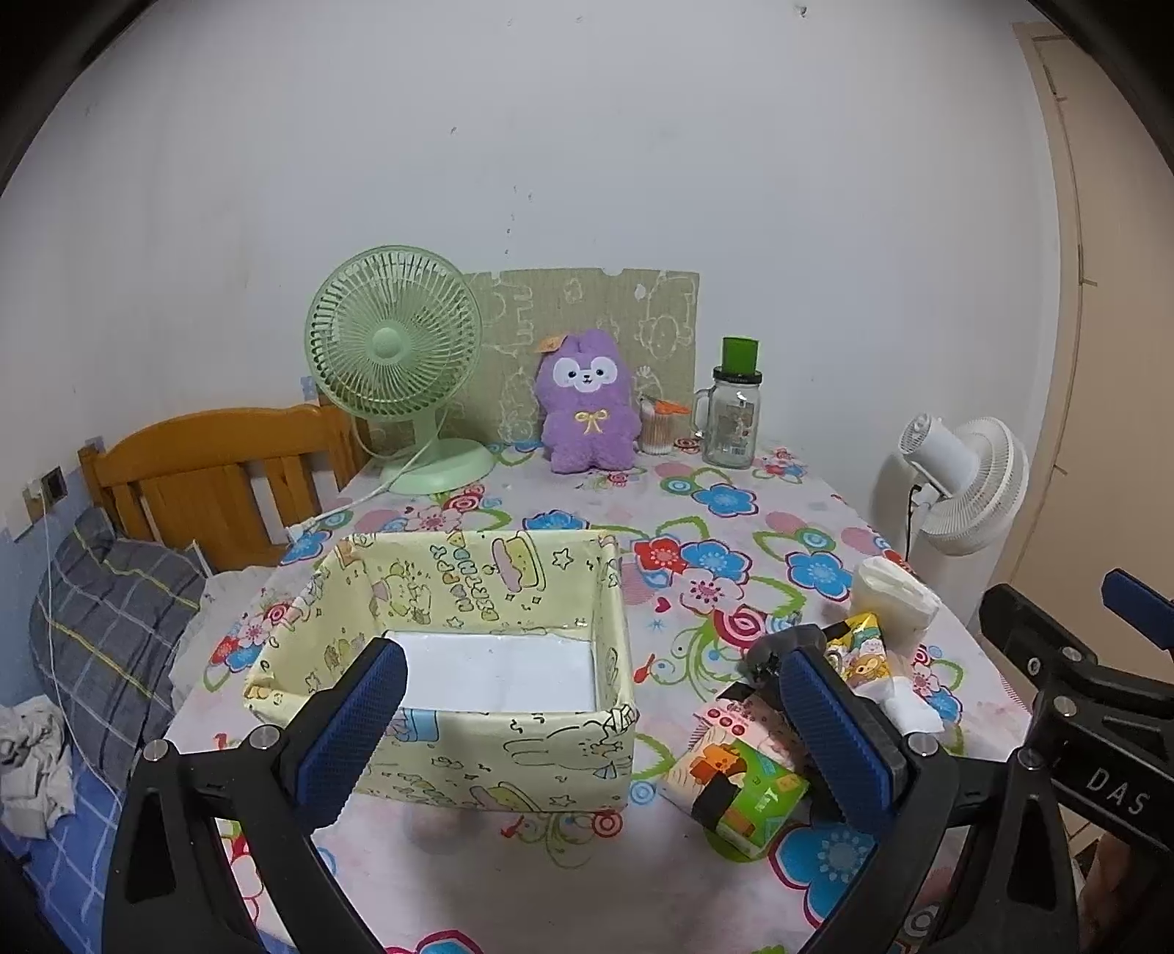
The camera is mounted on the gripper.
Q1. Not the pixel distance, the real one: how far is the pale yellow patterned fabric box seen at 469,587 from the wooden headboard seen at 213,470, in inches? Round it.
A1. Somewhere around 31 in.

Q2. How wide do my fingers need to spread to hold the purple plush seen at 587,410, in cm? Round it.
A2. About 12 cm, judging by the image.

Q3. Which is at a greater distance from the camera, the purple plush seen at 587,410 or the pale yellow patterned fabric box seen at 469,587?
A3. It would be the purple plush.

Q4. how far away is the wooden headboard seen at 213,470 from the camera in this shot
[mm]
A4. Looks like 677 mm.

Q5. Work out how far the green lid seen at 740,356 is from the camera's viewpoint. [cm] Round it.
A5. It's roughly 58 cm from the lens.

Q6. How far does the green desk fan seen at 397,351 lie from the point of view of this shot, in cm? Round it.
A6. Roughly 45 cm from the viewpoint.

